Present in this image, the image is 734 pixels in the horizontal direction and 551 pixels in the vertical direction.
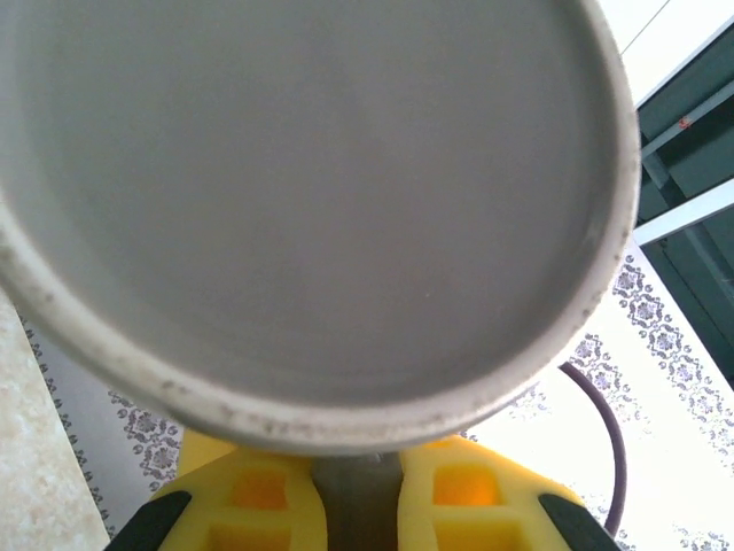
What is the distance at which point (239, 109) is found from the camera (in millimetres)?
64

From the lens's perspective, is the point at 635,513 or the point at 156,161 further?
the point at 635,513

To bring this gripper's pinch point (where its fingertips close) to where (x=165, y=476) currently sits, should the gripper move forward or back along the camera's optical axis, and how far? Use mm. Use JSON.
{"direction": "forward", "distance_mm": 571}

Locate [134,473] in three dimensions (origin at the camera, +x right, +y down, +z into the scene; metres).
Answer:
(-0.333, 0.288, 0.663)

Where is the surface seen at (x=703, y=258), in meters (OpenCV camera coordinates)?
(1.664, -0.099, 2.155)

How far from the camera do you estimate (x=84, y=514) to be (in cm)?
55.2

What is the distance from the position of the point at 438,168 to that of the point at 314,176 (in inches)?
0.74

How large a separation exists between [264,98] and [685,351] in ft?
2.970

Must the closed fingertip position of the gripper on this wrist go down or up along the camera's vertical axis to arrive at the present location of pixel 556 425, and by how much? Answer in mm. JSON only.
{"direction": "down", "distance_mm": 199}

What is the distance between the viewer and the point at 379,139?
6.8 cm

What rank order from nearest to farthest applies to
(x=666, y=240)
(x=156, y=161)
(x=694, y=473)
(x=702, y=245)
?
(x=156, y=161)
(x=694, y=473)
(x=702, y=245)
(x=666, y=240)

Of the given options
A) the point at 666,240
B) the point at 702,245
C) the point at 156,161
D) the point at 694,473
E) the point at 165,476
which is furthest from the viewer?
the point at 666,240

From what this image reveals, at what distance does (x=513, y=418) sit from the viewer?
2.351 feet

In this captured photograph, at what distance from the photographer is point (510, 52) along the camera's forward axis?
0.071 m

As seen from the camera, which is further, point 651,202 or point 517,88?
point 651,202

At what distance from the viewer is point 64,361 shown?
0.691 m

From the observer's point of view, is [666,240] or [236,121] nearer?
[236,121]

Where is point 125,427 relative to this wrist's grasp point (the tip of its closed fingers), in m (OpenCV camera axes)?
(-0.354, 0.190, 0.582)

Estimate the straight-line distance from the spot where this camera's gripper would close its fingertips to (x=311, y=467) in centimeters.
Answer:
2.4

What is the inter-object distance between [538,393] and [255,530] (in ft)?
2.464

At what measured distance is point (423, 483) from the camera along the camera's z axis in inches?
2.66

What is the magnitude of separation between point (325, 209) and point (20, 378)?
0.668 metres

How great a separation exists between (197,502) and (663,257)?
294.1 cm

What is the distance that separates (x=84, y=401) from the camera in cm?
68.0

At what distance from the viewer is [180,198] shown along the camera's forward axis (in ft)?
0.202

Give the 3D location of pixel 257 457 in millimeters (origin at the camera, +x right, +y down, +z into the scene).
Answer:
(-16, 29, 72)

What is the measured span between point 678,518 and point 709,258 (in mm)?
1920
